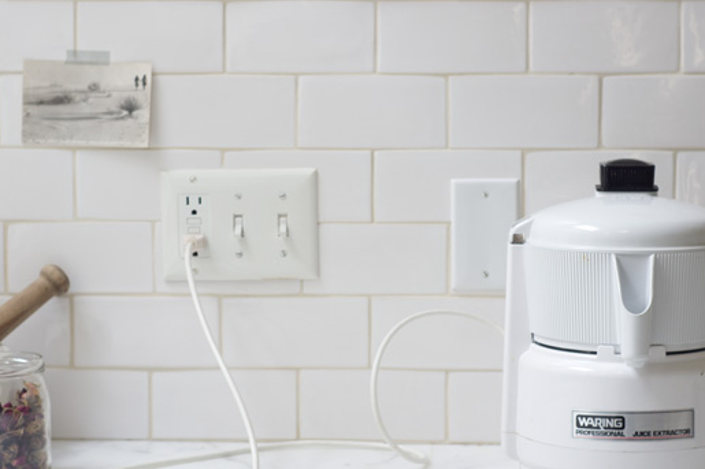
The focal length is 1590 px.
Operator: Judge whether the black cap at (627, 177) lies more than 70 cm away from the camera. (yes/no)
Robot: Yes
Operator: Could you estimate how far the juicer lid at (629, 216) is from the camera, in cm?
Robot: ~142.2 cm
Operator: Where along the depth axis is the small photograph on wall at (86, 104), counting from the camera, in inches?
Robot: ~65.8 in
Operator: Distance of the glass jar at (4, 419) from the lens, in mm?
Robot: ~1505 mm
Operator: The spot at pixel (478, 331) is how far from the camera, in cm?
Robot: ~166.5 cm
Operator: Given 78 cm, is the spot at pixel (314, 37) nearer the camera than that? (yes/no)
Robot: No
